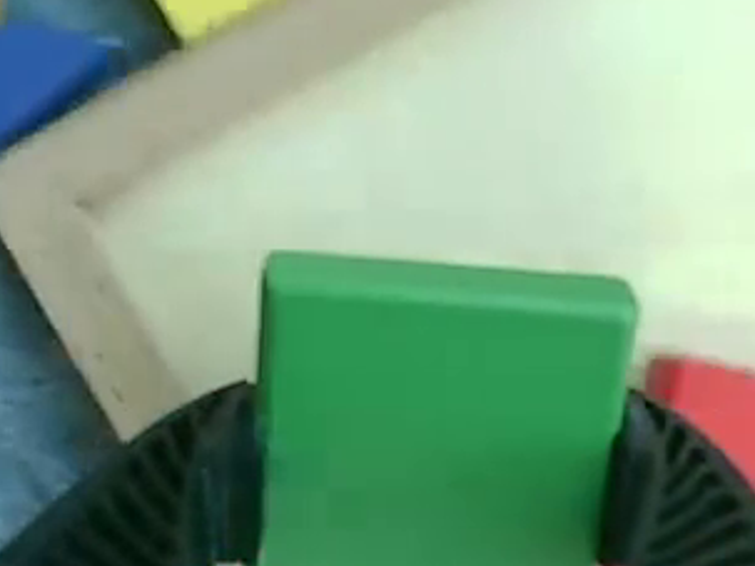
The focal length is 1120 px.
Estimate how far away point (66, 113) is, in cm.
14.4
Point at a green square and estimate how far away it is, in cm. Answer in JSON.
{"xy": [442, 402], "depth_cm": 11.0}
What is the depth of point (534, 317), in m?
0.11
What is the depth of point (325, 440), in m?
0.11
